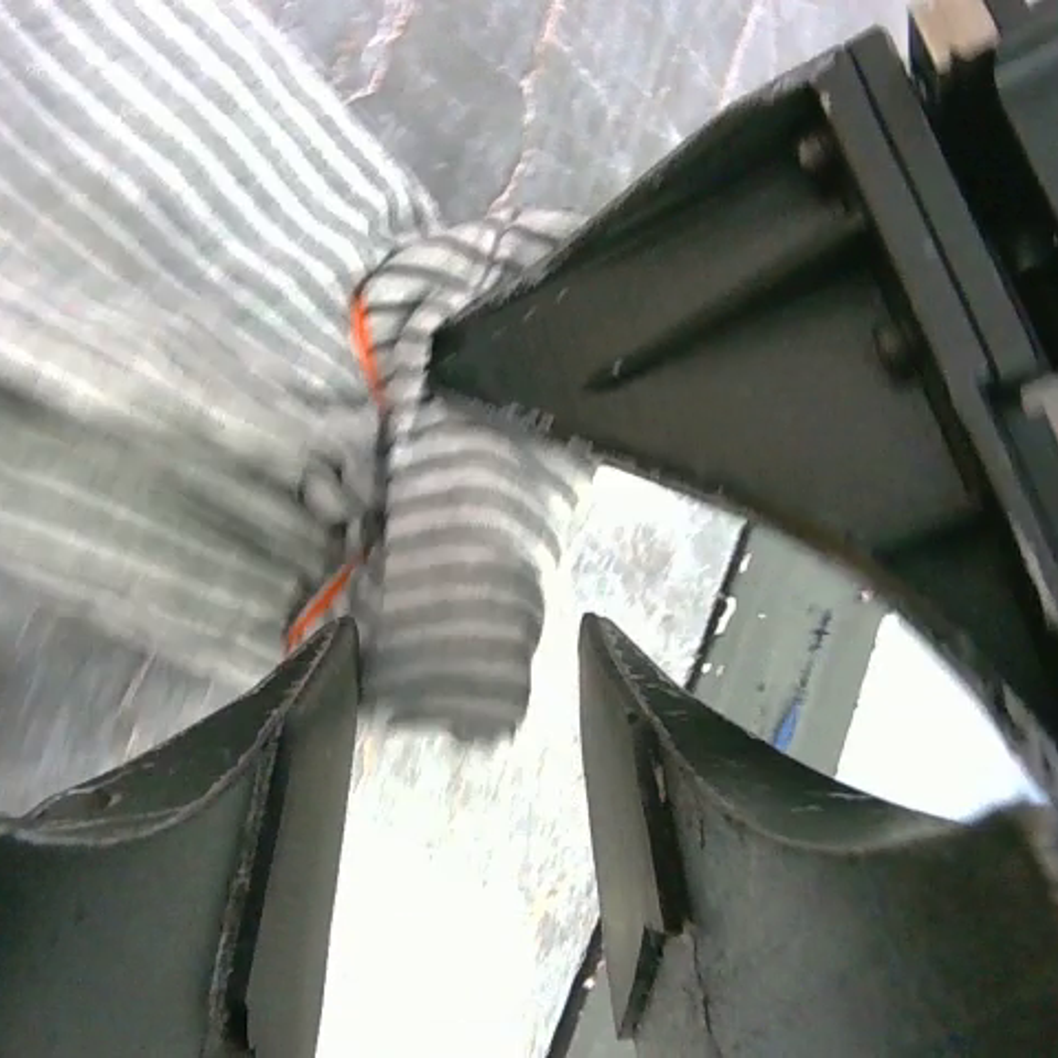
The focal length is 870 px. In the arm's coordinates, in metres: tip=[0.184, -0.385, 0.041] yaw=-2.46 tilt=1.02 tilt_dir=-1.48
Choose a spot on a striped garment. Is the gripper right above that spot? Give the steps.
Striped garment: pixel (76, 232)
Spot straight below the gripper: (467, 640)
Offset right in the image ≈ -0.053 m
Offset up in the image ≈ 0.066 m
Image right, in the arm's axes = (cos(yaw), sin(yaw)) = (cos(-2.46), sin(-2.46)) = (-0.777, -0.630)
Image up, in the arm's axes = (-sin(yaw), cos(yaw)) = (0.630, -0.777)
Move = offset right · image right + offset up · image up = -0.053 · (-0.777, -0.630) + 0.066 · (0.630, -0.777) = (0.083, -0.018) m
Goal = tip + move = (0.184, -0.385) + (0.083, -0.018) = (0.267, -0.403) m
Distance to move = √(0.083² + (-0.018)²) = 0.085 m
Lined up (within 0.02 m)? 0.085 ≥ 0.02, so no
